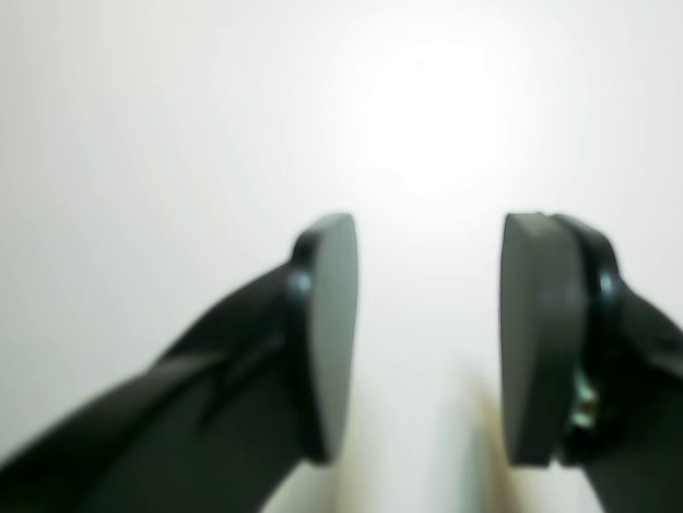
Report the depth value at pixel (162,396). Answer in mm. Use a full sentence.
The camera is separated from pixel (162,396) by 69 mm.
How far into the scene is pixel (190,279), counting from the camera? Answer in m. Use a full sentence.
From the lens, pixel (190,279) is about 0.181 m away.
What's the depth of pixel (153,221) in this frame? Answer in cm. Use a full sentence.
Pixel (153,221) is at a depth of 18.6 cm.
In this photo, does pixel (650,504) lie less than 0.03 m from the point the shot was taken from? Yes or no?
No.
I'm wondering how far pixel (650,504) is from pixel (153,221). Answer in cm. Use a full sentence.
In the real scene, pixel (153,221) and pixel (650,504) are separated by 15.5 cm, point to point.
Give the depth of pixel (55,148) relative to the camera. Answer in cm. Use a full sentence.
Pixel (55,148) is at a depth of 19.5 cm.
